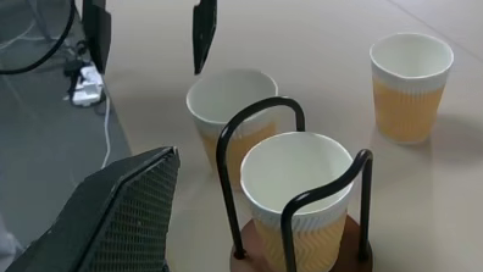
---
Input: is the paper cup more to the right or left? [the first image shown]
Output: right
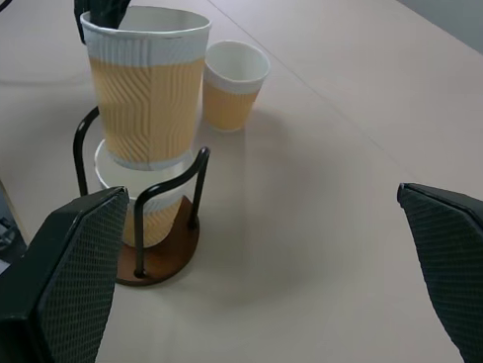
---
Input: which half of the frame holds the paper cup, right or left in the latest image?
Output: left
